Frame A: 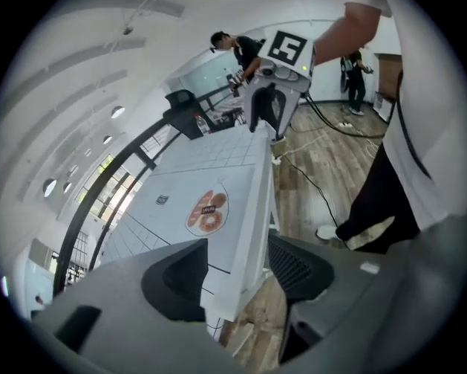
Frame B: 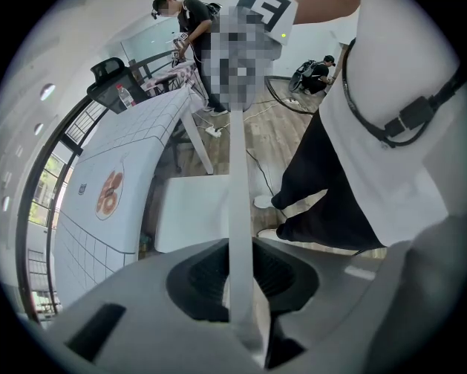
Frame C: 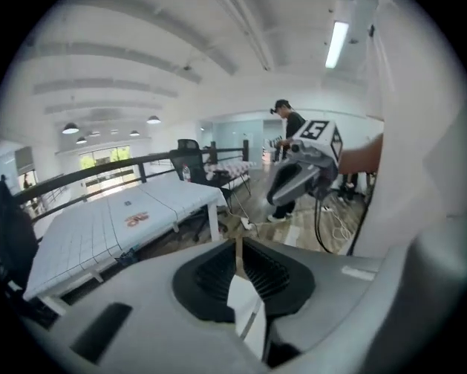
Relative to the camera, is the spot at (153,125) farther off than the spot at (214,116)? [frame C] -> Yes.
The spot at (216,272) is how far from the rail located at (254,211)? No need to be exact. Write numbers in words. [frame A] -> One hundred fifty-six millimetres.
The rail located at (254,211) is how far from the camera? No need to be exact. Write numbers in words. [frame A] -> One hundred sixty-nine millimetres.
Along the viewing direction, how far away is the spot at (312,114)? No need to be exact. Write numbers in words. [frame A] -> One thousand eight hundred thirty-nine millimetres.
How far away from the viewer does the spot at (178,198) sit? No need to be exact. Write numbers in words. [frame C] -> Six hundred seventy-nine millimetres.
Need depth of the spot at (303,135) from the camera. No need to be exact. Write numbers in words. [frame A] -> One thousand five hundred twenty-seven millimetres.
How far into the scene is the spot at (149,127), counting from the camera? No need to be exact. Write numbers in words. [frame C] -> Four thousand seven hundred sixty-two millimetres.
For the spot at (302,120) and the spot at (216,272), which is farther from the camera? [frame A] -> The spot at (302,120).
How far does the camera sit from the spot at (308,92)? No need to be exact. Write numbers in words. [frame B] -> One thousand seven hundred twenty-three millimetres.
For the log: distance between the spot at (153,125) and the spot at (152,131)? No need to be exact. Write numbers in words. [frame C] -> Three hundred twenty-one millimetres.
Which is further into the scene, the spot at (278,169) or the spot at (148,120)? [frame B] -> The spot at (278,169).
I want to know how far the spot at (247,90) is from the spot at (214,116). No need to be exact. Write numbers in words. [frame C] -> One thousand four hundred seventy-nine millimetres.
